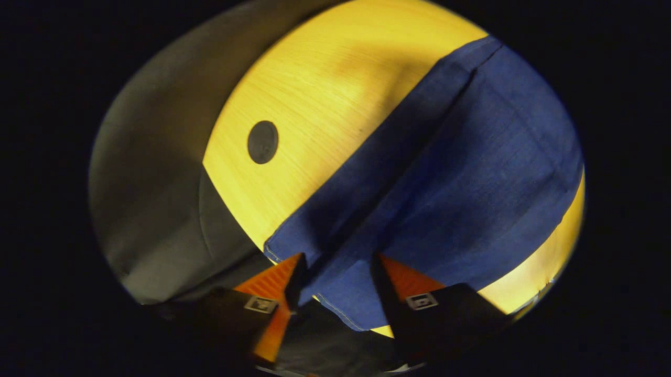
**What's the camera's distance to the spot at column 310, row 92? In inches, please.**
5.5 in

**What distance separates the spot at column 226, row 85 from the spot at column 282, row 275? In inches, please.**
10.5 in

**What is the direct line distance between the spot at column 373, row 225 and the spot at column 453, row 229? In inches, please.**
2.7 in

**Which is closest to the camera between the spot at column 282, row 275 and the spot at column 385, row 248?**
The spot at column 282, row 275

**Q: distance between the spot at column 385, row 248 and the spot at column 392, row 181? In inches, please.**
2.5 in

**camera to the spot at column 453, row 229 distance pls
In inches, please.**
4.2 in

**I want the depth gap: how far behind the spot at column 392, row 181 is the spot at column 226, row 85? In inches, please.**
1.1 in

**So is the spot at column 373, row 225 further from the camera than 7 in, would you say? Return a boolean.**
False

